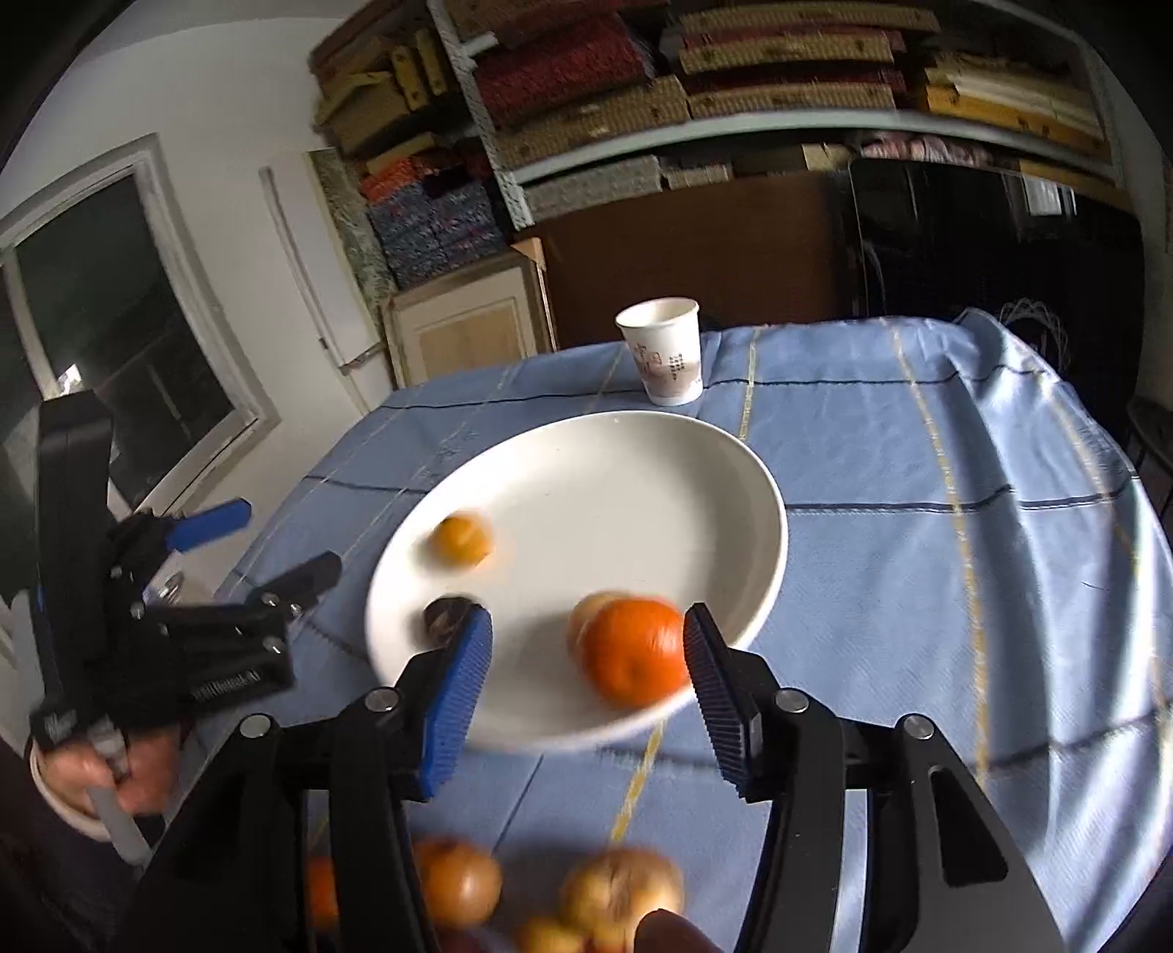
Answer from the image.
1. Does the small orange fruit at 462,541 measure under 2.2 cm across? Yes or no?
no
2. Which 3D move takes the small orange fruit at 462,541 to the white plate at 637,501, stated as camera left/right, up/down and forward/back distances? A rough figure will do.
12 cm right, then 3 cm up, then 2 cm forward
